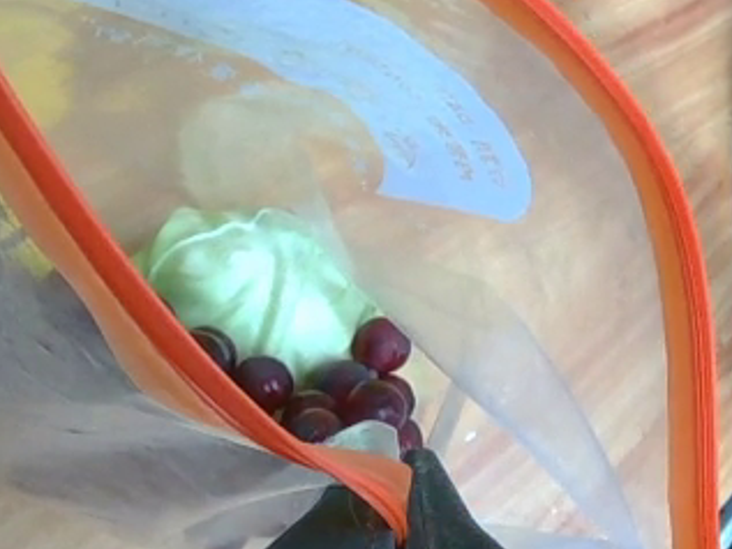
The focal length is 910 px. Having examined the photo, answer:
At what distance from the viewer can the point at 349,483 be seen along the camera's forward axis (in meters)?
0.116

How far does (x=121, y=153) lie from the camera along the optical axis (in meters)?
0.331

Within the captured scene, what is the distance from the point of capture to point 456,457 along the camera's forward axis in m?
0.412

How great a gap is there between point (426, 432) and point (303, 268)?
0.402 feet

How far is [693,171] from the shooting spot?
54.2 centimetres

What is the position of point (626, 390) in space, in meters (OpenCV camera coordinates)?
(0.141, 0.063, 0.478)

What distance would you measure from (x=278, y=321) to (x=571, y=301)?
0.723 feet

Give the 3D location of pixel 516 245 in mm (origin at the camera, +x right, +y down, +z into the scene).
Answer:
(76, -14, 456)

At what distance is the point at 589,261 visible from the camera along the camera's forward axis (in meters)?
0.481

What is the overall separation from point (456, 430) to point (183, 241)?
171 mm

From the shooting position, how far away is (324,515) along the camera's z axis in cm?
10.4

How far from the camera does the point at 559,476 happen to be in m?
0.432

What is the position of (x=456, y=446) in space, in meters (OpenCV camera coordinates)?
(0.042, 0.080, 0.414)

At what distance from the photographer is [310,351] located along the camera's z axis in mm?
298

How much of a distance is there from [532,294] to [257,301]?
0.651ft

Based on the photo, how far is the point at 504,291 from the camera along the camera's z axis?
44.8 centimetres
